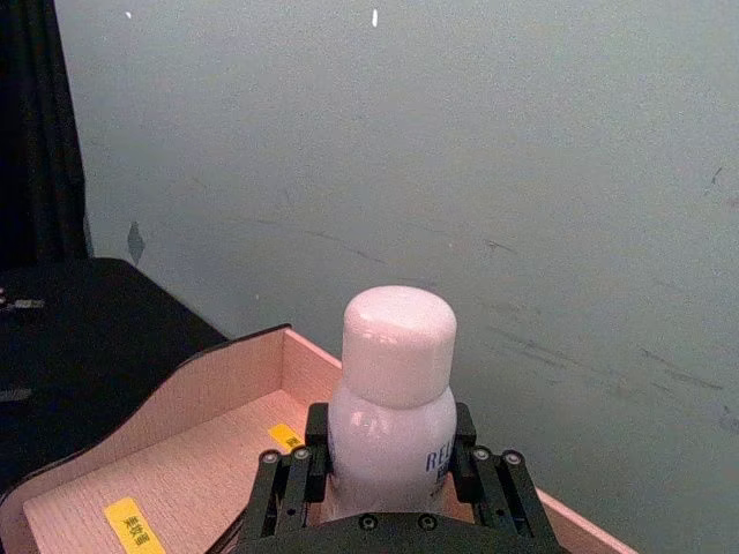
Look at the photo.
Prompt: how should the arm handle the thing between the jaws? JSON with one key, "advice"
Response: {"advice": "Keep it upright with a firm but moderate grip on the body, and don't pull on the cap, since it may come off."}

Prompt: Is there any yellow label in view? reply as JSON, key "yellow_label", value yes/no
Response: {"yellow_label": "yes"}

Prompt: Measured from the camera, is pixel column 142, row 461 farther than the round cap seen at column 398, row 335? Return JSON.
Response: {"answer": true}

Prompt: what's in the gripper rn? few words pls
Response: a white capped bottle

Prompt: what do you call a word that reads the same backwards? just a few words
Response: a palindrome

